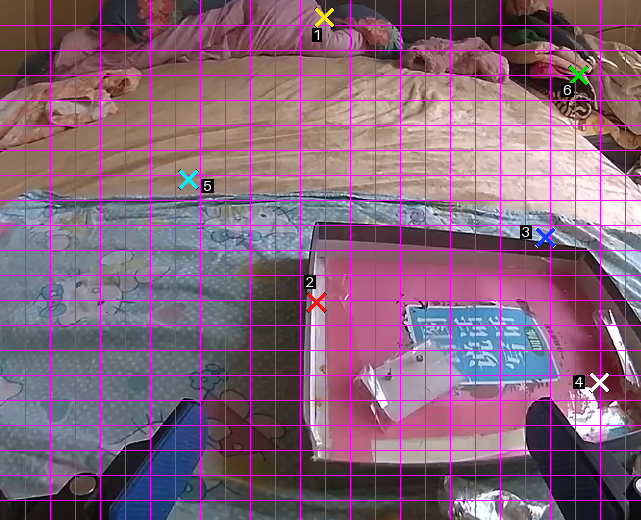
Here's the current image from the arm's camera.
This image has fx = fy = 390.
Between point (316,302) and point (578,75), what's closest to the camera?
point (316,302)
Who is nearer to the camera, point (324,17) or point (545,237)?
point (545,237)
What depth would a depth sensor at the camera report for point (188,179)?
49.2 cm
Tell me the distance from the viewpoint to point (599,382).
25.9 cm
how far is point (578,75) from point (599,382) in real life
159.9 cm
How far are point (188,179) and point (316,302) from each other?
28.3 cm
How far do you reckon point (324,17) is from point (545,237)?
124.6 cm
